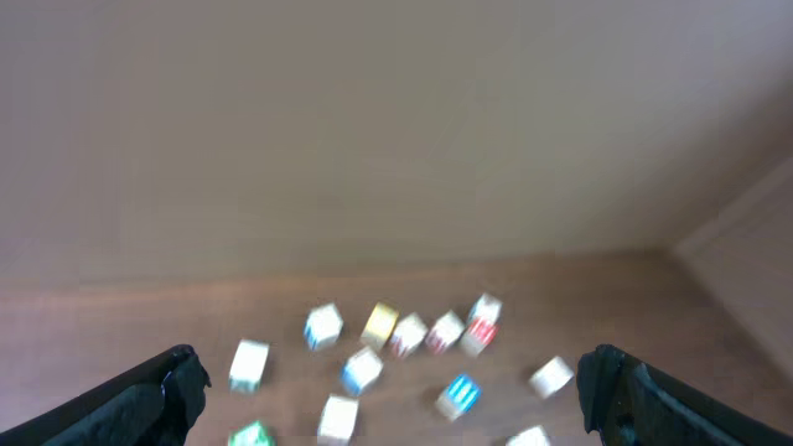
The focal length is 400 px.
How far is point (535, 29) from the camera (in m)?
0.348
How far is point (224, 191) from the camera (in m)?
0.381
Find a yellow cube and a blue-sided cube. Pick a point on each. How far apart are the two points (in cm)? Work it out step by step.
Yellow cube: at (384, 316), depth: about 47.5 cm
Blue-sided cube: at (455, 402), depth: about 43.8 cm
Difference in the image plane: about 11.6 cm
Depth difference = 47.5 - 43.8 = 3.7 cm
Total distance = sqrt(difference in the image plane^2 + depth difference^2) = sqrt(11.6^2 + 3.7^2) = 12.2 cm
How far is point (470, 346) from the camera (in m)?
0.522
